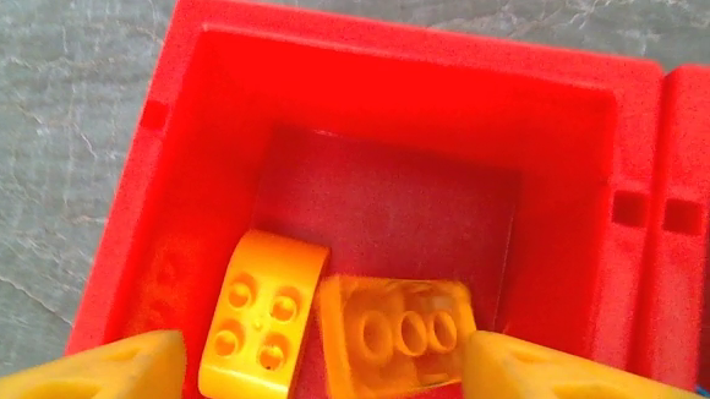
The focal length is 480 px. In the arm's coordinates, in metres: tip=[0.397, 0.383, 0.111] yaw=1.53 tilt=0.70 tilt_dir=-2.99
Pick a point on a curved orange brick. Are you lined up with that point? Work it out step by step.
Curved orange brick: pixel (260, 337)
Going straight down, the gripper lands at: (363, 323)
Error right in the picture ~ -0.032 m
Error up in the picture ~ -0.003 m
Picture right, in the arm's axes = (cos(yaw), sin(yaw)) = (cos(1.53), sin(1.53)) = (0.041, 0.999)
Picture up, in the arm's axes = (-sin(yaw), cos(yaw)) = (-0.999, 0.041)
Move = error right * picture right + error up * picture up = -0.032 * (0.041, 0.999) + (-0.003) * (-0.999, 0.041) = (0.002, -0.032) m
Goal = tip + move = (0.397, 0.383) + (0.002, -0.032) = (0.399, 0.351) m
Length of the move = sqrt(0.002**2 + (-0.032)**2) = 0.032 m
Lined up (within 0.02 m)? 0.032 >= 0.02, so no
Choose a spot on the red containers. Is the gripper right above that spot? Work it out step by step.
Red containers: pixel (408, 70)
Going straight down, the gripper lands at: (363, 323)
Error right in the picture ~ 0.018 m
Error up in the picture ~ 0.065 m
Picture right, in the arm's axes = (cos(yaw), sin(yaw)) = (cos(1.53), sin(1.53)) = (0.041, 0.999)
Picture up, in the arm's axes = (-sin(yaw), cos(yaw)) = (-0.999, 0.041)
Move = error right * picture right + error up * picture up = 0.018 * (0.041, 0.999) + 0.065 * (-0.999, 0.041) = (-0.064, 0.021) m
Goal = tip + move = (0.397, 0.383) + (-0.064, 0.021) = (0.333, 0.404) m
Length of the move = sqrt((-0.064)**2 + 0.021**2) = 0.067 m
Lined up (within 0.02 m)? 0.067 >= 0.02, so no
